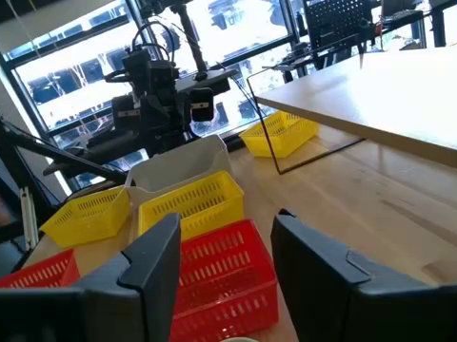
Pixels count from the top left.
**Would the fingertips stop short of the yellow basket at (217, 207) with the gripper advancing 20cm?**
yes

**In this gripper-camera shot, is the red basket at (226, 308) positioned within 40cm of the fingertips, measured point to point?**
yes

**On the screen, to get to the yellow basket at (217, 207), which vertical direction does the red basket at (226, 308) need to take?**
up

